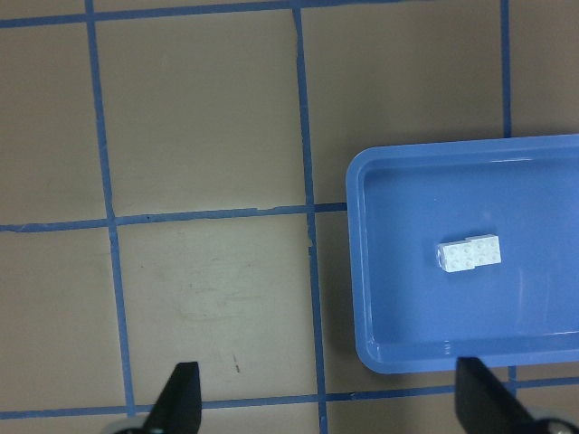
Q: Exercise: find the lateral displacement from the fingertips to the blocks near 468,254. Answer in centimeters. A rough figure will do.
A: 19 cm right.
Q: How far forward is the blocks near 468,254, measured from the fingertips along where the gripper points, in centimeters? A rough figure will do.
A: 33 cm in the pointing direction.
